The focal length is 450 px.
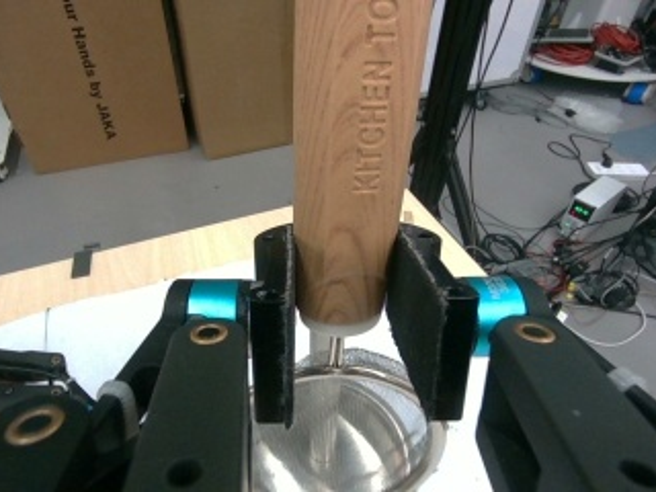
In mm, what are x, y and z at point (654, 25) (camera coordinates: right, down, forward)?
(1775, -1203, 2548)

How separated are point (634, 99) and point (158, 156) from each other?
236.5 cm

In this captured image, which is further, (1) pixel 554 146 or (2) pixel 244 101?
(1) pixel 554 146

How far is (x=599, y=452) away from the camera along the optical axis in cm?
4.8

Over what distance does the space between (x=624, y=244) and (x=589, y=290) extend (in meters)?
0.218

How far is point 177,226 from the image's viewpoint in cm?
155.5

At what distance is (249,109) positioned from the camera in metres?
1.796

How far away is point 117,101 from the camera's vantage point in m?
1.643

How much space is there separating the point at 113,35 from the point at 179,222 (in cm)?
68.5

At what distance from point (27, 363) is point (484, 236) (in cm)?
149.1

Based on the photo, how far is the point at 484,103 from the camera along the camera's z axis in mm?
2331

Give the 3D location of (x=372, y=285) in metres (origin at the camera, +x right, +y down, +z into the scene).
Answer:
(0.009, 0.009, 0.098)

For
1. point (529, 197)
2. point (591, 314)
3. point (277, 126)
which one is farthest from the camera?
point (277, 126)

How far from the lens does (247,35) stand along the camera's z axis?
5.253 feet

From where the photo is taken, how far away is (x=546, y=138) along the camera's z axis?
6.831ft

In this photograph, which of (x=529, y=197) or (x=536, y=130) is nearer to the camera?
(x=529, y=197)

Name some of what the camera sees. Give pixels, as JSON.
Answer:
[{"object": "small strainer", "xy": [345, 435]}]

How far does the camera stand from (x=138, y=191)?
1687 millimetres
